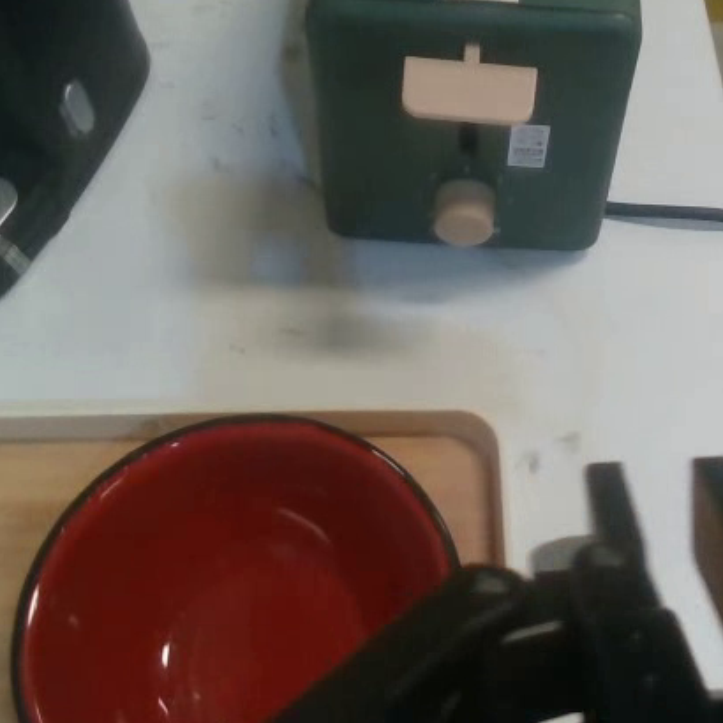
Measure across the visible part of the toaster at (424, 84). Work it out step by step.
Real span ~ 12.5 cm
Edge pixels: (314, 84), (630, 84)
Apparent span = 630 - 314 = 316 px
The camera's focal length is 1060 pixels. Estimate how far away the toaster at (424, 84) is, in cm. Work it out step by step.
Depth = focal length * real span / apparent span = 1060 * 12.5 / 316 = 41.9 cm
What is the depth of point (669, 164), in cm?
56.5
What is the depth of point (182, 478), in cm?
42.0
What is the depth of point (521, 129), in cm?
44.5
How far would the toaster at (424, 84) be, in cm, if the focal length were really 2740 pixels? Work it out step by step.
Depth = focal length * real span / apparent span = 2740 * 12.5 / 316 = 108.4 cm
